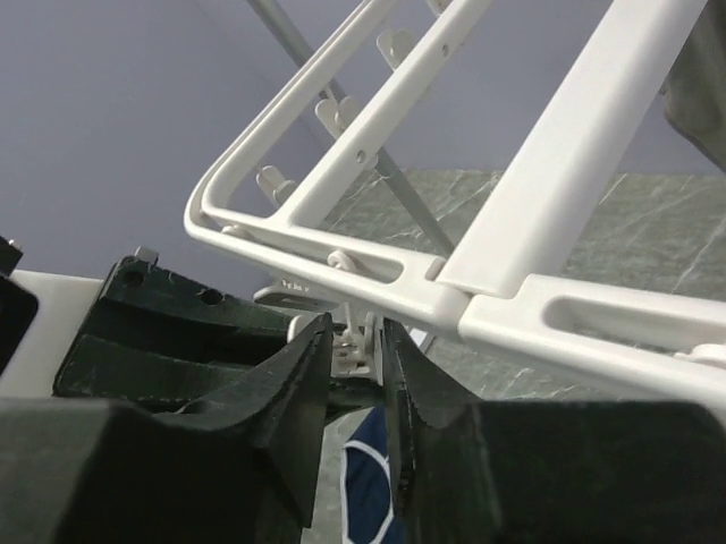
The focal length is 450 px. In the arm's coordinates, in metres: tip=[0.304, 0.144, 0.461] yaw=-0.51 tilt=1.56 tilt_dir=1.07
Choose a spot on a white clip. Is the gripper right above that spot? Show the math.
White clip: pixel (359, 343)
Where the gripper would land: (355, 324)
Gap right in the image: about -0.008 m
Gap up in the image: about 0.001 m
Image right, in the arm's axes = (cos(yaw), sin(yaw)) = (cos(-0.51), sin(-0.51)) = (0.873, -0.488)
Image up, in the arm's axes = (-sin(yaw), cos(yaw)) = (0.488, 0.873)
Move = gap right * image right + gap up * image up = -0.008 * (0.873, -0.488) + 0.001 * (0.488, 0.873) = (-0.006, 0.005) m
Goal = tip + move = (0.304, 0.144) + (-0.006, 0.005) = (0.298, 0.149) m
Length of the move = sqrt((-0.006)^2 + 0.005^2) = 0.008 m
Lined up (within 0.02 m)? 0.008 < 0.02, so yes
